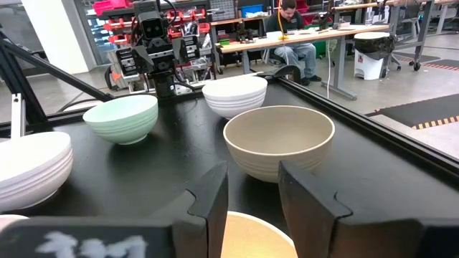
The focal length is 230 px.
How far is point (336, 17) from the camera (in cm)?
333.2
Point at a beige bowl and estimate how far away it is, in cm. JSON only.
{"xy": [275, 133], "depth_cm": 39.0}
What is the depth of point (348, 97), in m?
2.924
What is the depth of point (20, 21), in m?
4.340
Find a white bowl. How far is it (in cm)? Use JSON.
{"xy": [224, 97], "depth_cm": 48.3}
